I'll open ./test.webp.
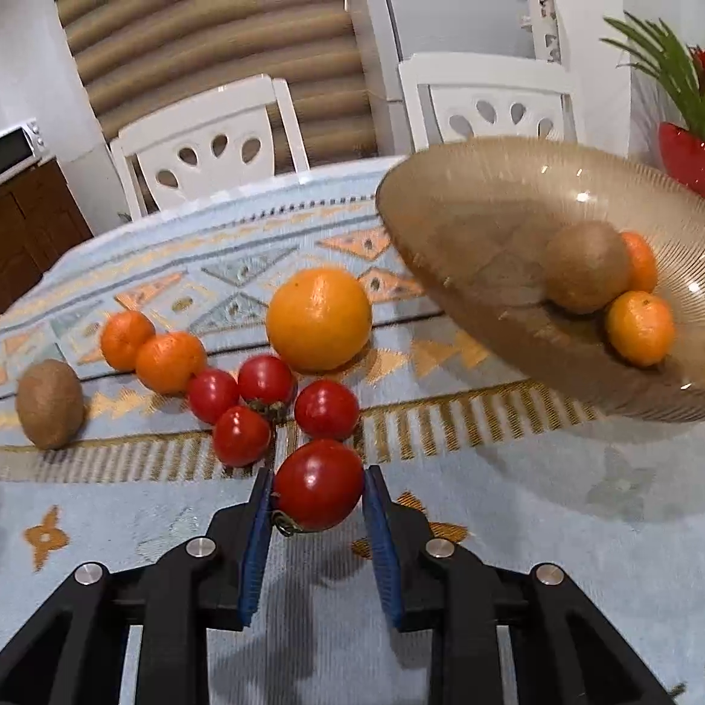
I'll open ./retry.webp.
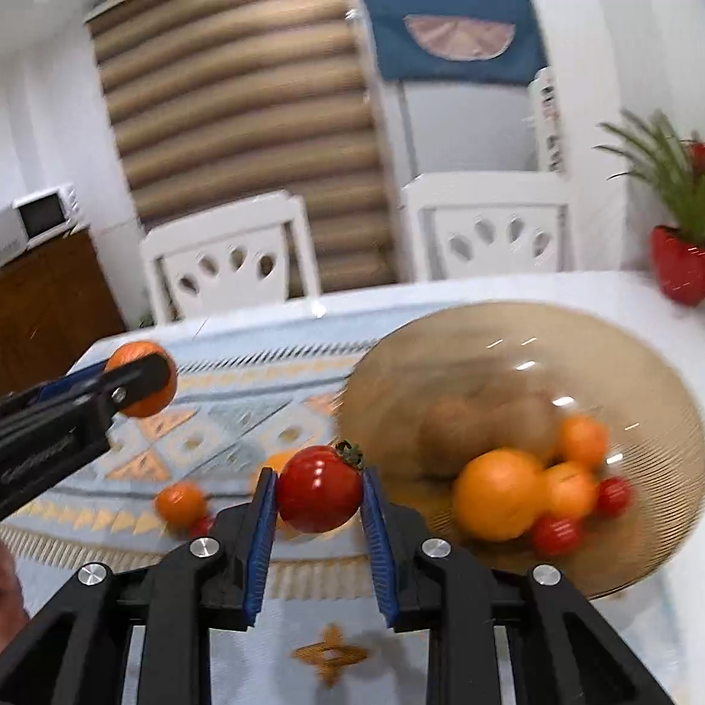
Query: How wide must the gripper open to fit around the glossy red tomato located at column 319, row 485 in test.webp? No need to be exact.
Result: 30 mm
